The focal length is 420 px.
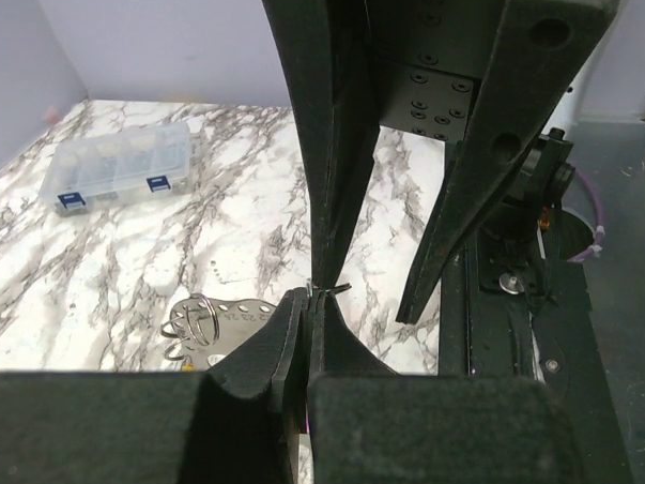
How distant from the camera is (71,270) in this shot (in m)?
0.529

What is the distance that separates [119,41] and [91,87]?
140 mm

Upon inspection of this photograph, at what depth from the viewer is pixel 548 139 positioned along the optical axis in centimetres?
38.8

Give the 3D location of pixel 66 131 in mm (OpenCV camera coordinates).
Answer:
(-465, -201, 767)

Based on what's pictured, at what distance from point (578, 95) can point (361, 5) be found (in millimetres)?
358

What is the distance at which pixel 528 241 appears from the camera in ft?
1.615

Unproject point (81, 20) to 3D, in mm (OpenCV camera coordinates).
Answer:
(-432, -396, 758)

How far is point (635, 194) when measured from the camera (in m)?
0.542

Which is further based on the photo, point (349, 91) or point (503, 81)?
point (349, 91)

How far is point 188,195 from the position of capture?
612 mm

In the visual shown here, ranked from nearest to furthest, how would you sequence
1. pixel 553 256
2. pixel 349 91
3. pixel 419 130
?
pixel 349 91 → pixel 419 130 → pixel 553 256

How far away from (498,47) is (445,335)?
0.375 metres

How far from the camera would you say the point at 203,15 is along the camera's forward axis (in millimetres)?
709

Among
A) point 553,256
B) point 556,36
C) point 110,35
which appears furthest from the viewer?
point 110,35

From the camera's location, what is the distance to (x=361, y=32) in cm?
12.8

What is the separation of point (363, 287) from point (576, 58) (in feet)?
1.306

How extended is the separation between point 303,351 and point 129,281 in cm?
47.8

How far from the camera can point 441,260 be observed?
142 mm

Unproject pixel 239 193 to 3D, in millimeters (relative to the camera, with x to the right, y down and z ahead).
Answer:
(-120, -70, 606)

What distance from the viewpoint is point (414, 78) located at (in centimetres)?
14.3

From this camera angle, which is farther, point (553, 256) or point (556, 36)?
point (553, 256)

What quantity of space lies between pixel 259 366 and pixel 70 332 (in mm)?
474

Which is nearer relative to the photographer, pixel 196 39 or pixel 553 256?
pixel 553 256
